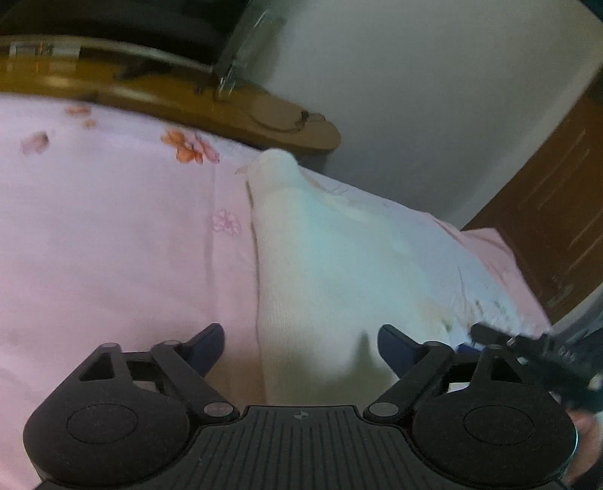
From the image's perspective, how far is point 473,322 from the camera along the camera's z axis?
0.384 metres

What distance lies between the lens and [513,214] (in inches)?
52.01

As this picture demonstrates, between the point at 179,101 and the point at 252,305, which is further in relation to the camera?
the point at 179,101

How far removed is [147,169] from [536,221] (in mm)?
1742

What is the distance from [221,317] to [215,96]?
647 mm

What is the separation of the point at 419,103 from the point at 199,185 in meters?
1.110

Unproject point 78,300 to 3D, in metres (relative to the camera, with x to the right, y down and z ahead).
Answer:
(-0.121, 0.021, 0.117)

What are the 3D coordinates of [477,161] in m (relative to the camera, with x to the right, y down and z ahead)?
(0.958, -0.547, 1.279)

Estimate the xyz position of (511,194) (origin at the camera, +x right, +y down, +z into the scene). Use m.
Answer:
(1.250, -0.400, 1.330)

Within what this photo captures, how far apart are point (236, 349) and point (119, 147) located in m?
0.205

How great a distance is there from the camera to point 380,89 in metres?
0.911

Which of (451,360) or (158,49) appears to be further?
(158,49)

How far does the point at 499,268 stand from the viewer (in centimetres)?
64.4

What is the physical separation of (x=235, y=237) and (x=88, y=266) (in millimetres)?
113

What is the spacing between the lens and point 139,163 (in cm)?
20.6

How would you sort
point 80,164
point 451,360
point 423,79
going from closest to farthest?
point 451,360 → point 80,164 → point 423,79

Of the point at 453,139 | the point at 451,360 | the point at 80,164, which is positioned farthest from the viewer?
the point at 453,139

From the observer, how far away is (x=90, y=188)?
161 mm

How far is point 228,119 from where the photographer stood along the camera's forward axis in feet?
1.826

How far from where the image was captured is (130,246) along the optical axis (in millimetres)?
158

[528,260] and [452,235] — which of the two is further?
[528,260]

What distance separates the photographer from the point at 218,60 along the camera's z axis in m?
0.537

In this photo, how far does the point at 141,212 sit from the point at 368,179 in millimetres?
1203
